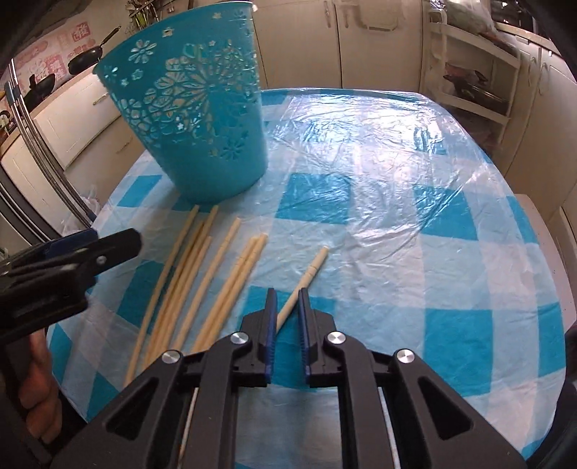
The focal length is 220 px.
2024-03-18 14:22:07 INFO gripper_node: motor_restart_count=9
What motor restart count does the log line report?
9 restarts
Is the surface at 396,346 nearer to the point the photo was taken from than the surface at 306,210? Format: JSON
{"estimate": true}
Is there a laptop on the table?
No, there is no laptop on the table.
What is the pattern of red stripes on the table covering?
The table covering has no red stripes; it has blue and white checks.
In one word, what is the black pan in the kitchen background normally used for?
Cooking
